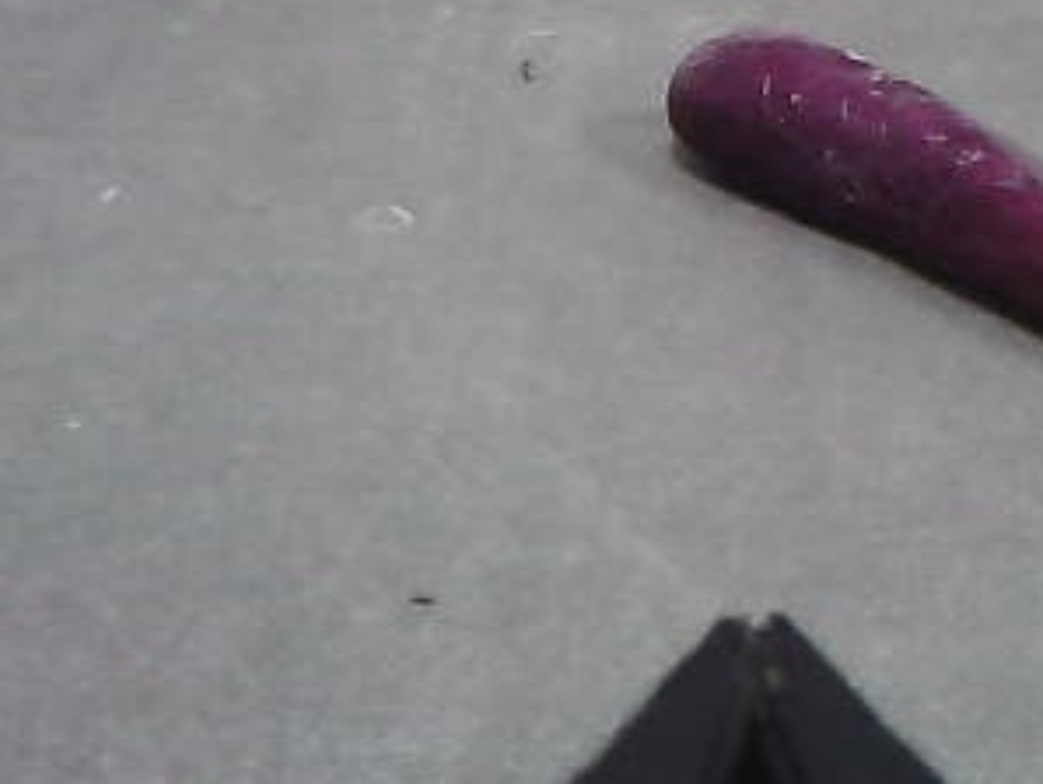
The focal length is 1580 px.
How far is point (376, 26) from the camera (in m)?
0.526
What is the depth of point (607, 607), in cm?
30.0
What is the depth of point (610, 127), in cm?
47.0
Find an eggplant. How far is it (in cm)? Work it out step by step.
Location: (918, 190)
Edge pixels: (915, 271), (982, 128)
Size in pixels = √((982 − 915)² + (271 − 128)²) = 158 px
True size ≈ 3.9 cm
Distance = focal length × true size ÷ size in pixels = 1580 × 3.9 ÷ 158 = 39.0 cm
